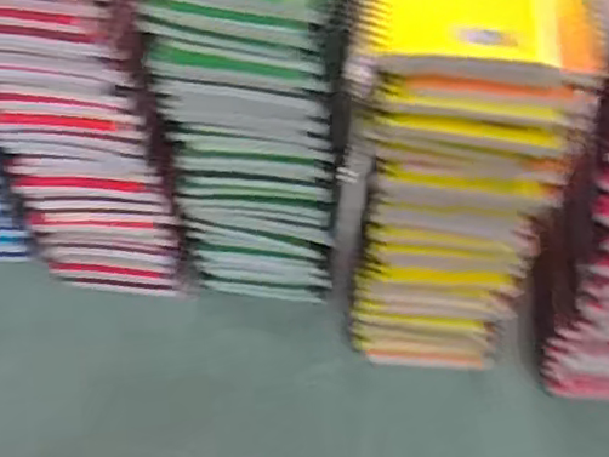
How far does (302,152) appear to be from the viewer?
0.472m

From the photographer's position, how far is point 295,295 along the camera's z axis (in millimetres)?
591

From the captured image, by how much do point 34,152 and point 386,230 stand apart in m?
0.222

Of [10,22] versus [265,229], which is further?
[265,229]

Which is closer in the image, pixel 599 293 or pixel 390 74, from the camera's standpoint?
pixel 390 74

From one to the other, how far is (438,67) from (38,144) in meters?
0.256

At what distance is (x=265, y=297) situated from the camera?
598 millimetres

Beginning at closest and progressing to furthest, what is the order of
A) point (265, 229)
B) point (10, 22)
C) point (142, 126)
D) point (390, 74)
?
point (390, 74) → point (10, 22) → point (142, 126) → point (265, 229)

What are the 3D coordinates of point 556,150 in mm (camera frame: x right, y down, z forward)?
(120, -37, 391)

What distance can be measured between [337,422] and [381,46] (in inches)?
10.89

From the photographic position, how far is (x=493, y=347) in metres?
0.544

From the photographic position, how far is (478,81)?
369mm

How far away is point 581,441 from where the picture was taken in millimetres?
528

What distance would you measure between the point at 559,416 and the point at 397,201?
0.201 m

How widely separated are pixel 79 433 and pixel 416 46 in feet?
1.146

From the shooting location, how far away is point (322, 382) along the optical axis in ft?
1.829

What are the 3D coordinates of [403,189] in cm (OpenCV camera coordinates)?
(5.3, -2.1, 43.9)

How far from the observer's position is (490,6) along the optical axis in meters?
0.379

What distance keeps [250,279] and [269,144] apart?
14.0cm

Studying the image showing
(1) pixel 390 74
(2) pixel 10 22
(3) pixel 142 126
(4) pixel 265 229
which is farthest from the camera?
(4) pixel 265 229

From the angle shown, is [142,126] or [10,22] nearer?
[10,22]

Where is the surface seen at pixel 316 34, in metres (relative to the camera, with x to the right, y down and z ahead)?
(0.005, -0.094, 0.397)

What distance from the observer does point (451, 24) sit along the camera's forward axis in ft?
1.219
